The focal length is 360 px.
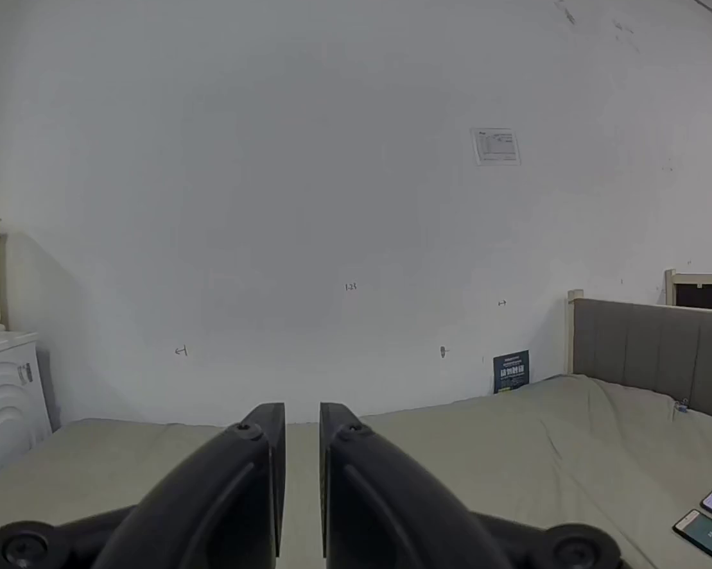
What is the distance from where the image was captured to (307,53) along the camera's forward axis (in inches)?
49.69

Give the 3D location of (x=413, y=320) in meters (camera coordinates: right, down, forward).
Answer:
(0.215, 0.136, 1.363)

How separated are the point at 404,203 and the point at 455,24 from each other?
91.0cm

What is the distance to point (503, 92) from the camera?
138.9 cm

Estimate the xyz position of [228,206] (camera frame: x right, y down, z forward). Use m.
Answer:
(-0.461, -0.284, 1.250)

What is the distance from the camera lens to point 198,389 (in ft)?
4.114

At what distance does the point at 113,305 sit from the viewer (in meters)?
1.197

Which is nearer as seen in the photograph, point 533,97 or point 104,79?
point 104,79

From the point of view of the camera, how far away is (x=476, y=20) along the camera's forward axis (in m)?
1.359

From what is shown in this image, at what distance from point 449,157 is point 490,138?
226 mm

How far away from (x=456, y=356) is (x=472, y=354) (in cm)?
6.8

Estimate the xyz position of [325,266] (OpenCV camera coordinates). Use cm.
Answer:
(-11.0, -6.4, 130.8)

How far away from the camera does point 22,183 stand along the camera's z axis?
1.103 meters

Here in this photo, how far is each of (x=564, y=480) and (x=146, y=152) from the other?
1.700m

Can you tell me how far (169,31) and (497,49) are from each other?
149.2 centimetres

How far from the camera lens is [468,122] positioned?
1369 millimetres

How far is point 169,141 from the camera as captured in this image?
1206 millimetres

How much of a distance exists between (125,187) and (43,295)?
0.599 metres

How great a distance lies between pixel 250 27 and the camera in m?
1.223
